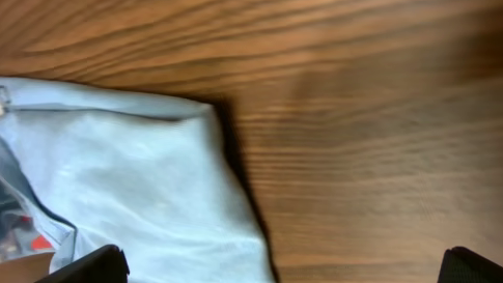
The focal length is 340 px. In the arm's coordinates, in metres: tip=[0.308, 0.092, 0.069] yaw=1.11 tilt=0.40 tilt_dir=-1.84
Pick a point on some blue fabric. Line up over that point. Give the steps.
Blue fabric: at (65, 146)
Where the gripper would land: (347, 141)
Offset right in the image ≈ -0.182 m
Offset up in the image ≈ -0.033 m
Image right, in the arm's axes = (cos(yaw), sin(yaw)) = (cos(1.11), sin(1.11)) = (0.445, 0.896)
Image up, in the arm's axes = (-sin(yaw), cos(yaw)) = (-0.896, 0.445)
Move = offset right * image right + offset up * image up = -0.182 * (0.445, 0.896) + (-0.033) * (-0.896, 0.445) = (-0.051, -0.178) m
New position = tip + move = (0.308, 0.092) + (-0.051, -0.178) = (0.257, -0.086) m
Distance to move = sqrt((-0.051)^2 + (-0.178)^2) = 0.185 m
Lined up already (within 0.02 m)? 0.185 >= 0.02, so no
